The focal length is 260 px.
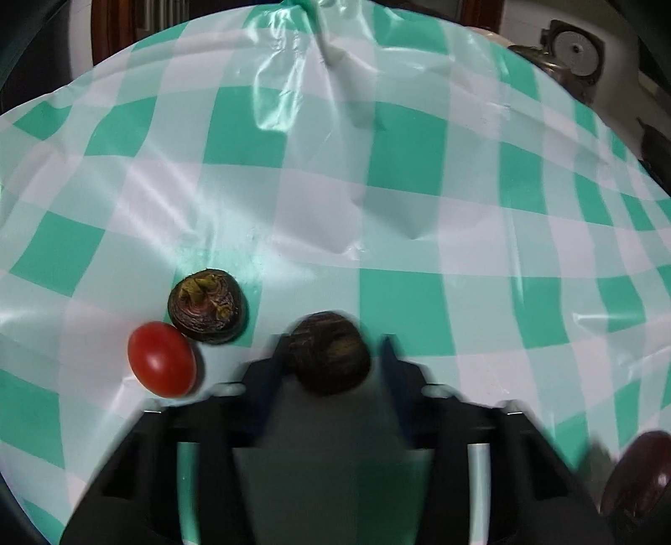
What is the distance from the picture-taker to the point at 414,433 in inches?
2.48

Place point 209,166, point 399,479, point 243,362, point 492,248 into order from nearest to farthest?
point 399,479
point 243,362
point 209,166
point 492,248

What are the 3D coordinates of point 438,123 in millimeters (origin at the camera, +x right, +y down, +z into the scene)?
(70, -105, 143)

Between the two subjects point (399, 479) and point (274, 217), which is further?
point (274, 217)

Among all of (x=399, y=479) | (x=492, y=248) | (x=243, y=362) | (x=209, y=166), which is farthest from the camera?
(x=492, y=248)

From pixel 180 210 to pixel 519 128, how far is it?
0.262m

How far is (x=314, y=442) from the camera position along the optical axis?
0.099 m

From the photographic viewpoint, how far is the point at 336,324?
11.1 centimetres

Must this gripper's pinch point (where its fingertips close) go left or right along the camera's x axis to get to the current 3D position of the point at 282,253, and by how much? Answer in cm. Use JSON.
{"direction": "left", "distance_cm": 3.2}

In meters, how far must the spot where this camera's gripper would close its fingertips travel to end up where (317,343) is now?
0.028

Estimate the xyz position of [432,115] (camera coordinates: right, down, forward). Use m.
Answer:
(0.065, -0.110, 0.140)

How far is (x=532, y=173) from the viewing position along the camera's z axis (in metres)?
0.161

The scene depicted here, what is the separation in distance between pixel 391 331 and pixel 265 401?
82 mm

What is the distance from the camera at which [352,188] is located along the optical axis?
154mm

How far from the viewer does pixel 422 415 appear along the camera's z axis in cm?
6.8

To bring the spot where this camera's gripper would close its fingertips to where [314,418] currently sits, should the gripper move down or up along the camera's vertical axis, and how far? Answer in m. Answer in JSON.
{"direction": "down", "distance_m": 0.029}

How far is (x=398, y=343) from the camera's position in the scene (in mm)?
133

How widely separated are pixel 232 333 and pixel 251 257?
49 millimetres

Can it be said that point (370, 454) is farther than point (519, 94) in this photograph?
No

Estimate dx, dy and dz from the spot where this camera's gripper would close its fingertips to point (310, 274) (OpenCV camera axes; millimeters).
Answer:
(-15, -37, 21)

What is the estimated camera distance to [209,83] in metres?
0.124

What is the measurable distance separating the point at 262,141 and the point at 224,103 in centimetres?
4.2

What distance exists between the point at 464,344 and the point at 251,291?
127 mm

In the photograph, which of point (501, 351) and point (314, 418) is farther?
point (501, 351)

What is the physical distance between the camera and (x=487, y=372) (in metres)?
0.122

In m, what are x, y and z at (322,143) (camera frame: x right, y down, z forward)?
(-0.008, -0.084, 0.144)
